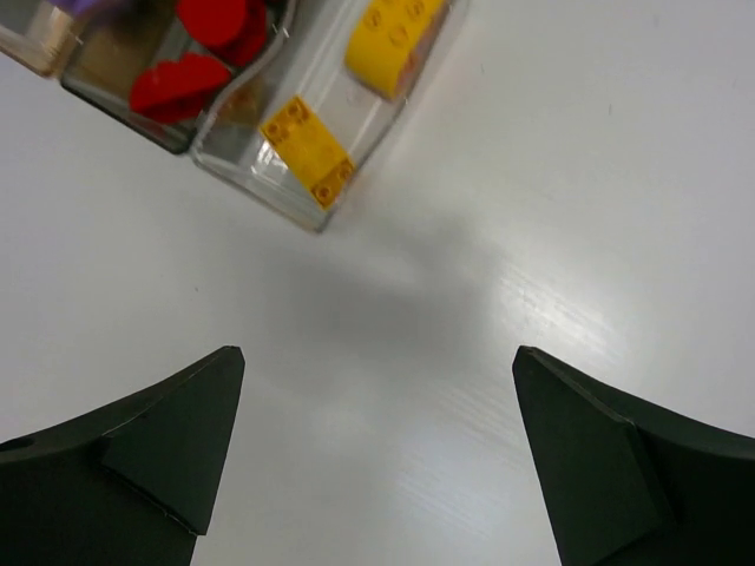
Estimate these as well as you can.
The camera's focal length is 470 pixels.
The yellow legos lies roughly 16.2 cm from the fingertips.
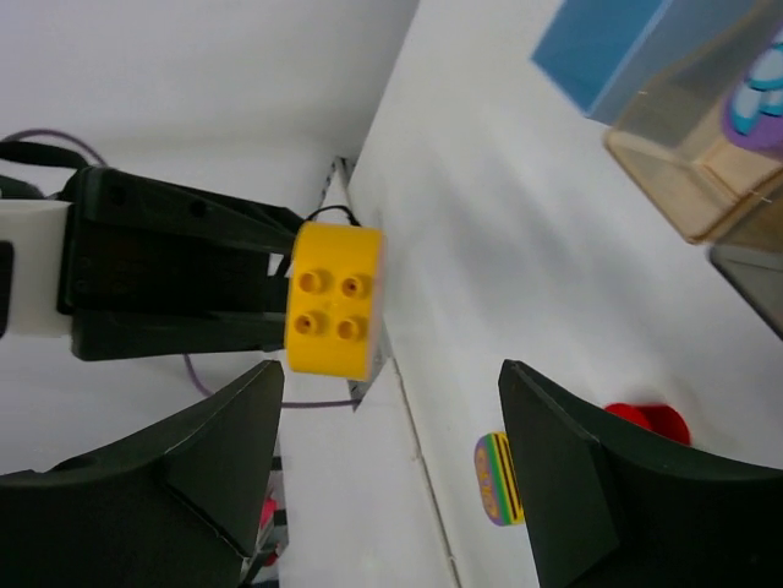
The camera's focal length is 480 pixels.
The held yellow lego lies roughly 4.1 cm from the fingertips.
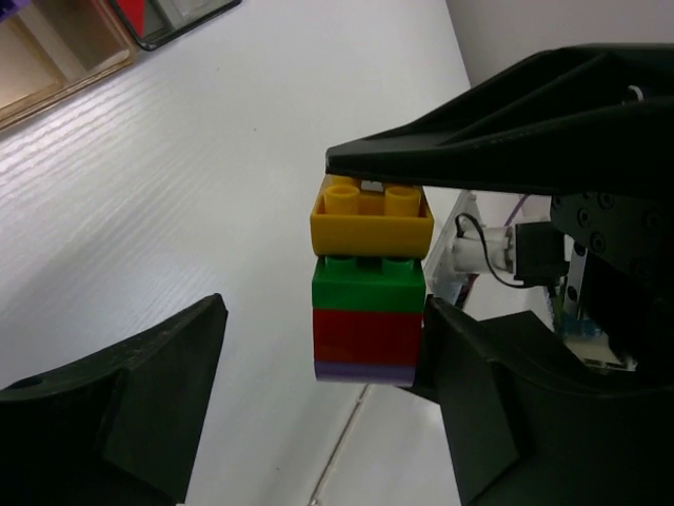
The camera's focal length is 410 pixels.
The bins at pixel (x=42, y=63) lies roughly 20.3 cm from the fingertips.
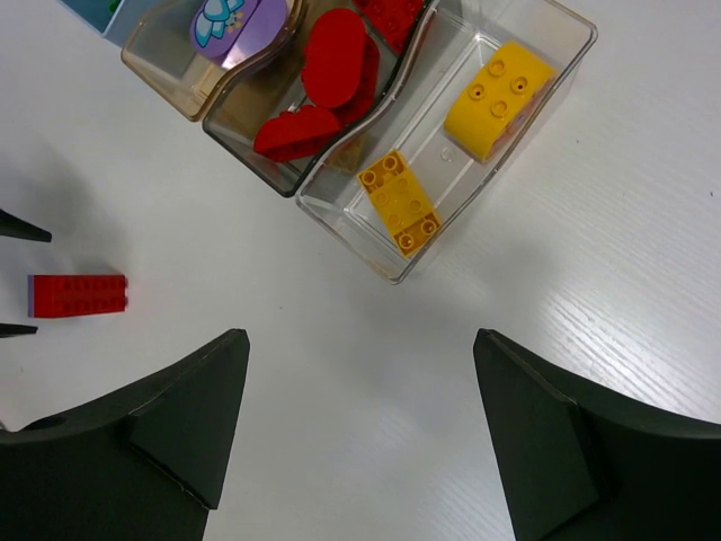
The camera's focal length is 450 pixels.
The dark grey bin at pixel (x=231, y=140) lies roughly 19.5 cm from the fingertips.
